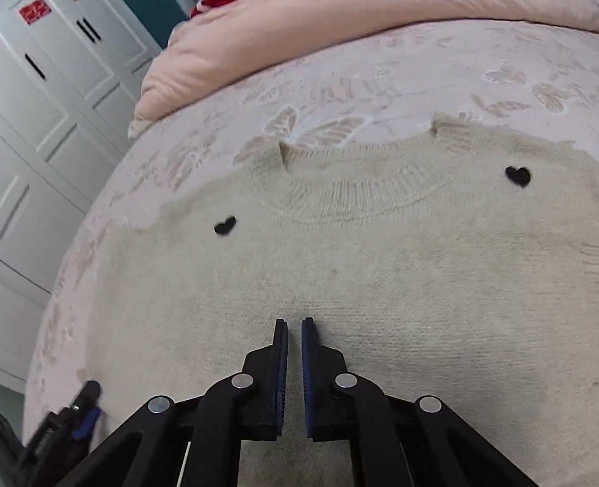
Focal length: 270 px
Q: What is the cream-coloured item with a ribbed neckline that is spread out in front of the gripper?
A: It is a knit sweater.
Q: The spot at pixel <240, 95> farther than the cream knit sweater at <383, 265> by?
A: Approx. 0.305 metres
Q: Identify the one closer to the camera: the spot at pixel <318, 464> or the spot at pixel <496, 112>.
A: The spot at pixel <318, 464>
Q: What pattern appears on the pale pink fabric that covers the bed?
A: The fabric has a pattern of butterflies.
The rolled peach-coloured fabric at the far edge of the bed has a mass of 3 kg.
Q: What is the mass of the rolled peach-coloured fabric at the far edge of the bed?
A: 3 kg
Q: Looking from the camera, how much further away is the spot at pixel <212, 277> than the spot at pixel <464, 247>?
A: Approx. 0.059 metres
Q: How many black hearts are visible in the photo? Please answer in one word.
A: Two
